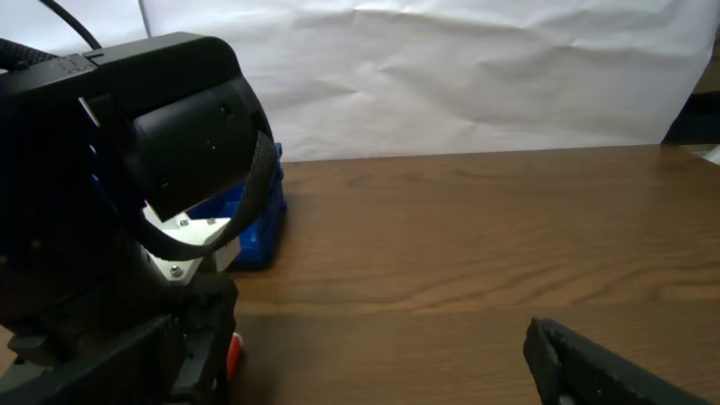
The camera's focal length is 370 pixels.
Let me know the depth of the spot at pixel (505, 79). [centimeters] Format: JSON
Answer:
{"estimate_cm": 55.3}
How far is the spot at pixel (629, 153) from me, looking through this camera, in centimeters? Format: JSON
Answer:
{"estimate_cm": 59.1}
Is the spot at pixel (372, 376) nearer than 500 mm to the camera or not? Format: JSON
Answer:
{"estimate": true}
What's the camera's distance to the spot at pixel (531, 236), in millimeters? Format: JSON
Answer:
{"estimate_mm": 413}
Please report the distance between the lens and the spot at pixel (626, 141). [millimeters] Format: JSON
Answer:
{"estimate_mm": 614}
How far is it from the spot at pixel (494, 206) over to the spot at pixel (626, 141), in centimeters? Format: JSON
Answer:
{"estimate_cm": 33.0}
